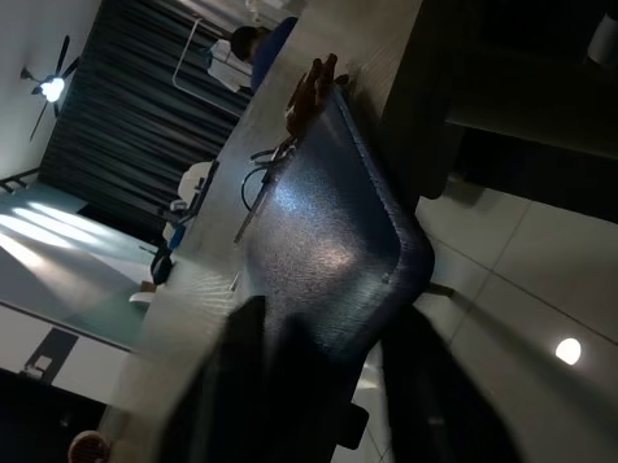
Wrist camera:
**Depth check: which is nearer the camera, point (386, 212) or point (410, 38)?
a) point (386, 212) b) point (410, 38)**
a) point (386, 212)

**How much distance separates the camera from point (432, 38)?
a) 1.223 metres b) 0.210 metres c) 0.378 metres d) 0.680 metres**
b) 0.210 metres

**What's the depth of point (239, 335) in this frame?
a) 0.051 metres b) 0.092 metres**
b) 0.092 metres

